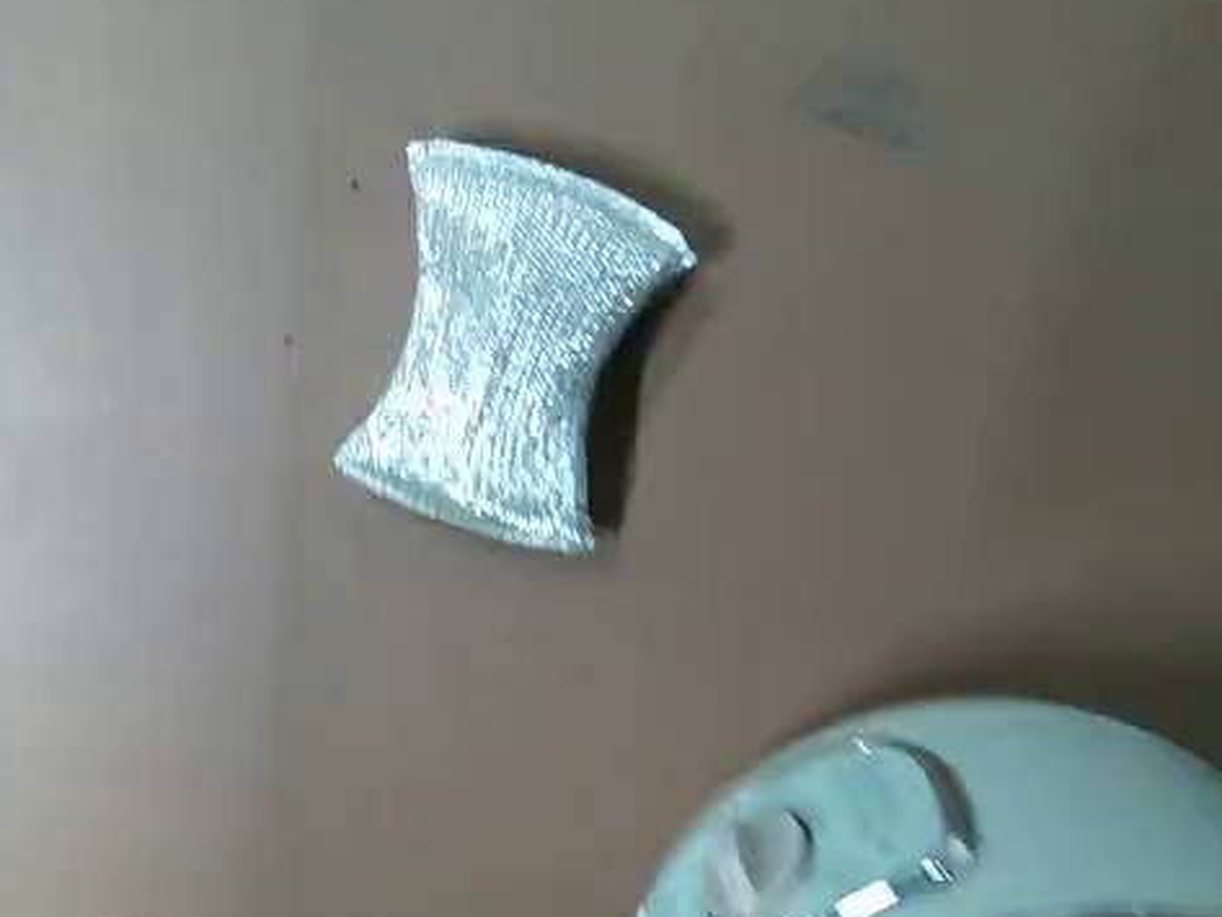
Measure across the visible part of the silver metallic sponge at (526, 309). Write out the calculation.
Physical span ≈ 12.2 cm
Edges: (468, 531), (564, 166)
Apparent span = sqrt((564 - 468)^2 + (531 - 166)^2) = 377 px
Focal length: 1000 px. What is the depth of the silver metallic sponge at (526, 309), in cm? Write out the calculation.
Distance from the camera = focal length * physical span / apparent span = 1000 * 12.2 / 377 = 32.4 cm
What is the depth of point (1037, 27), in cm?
29.5
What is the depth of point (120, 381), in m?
0.354
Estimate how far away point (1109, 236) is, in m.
0.313
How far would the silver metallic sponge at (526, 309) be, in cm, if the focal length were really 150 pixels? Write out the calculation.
Distance from the camera = focal length * physical span / apparent span = 150 * 12.2 / 377 = 4.9 cm
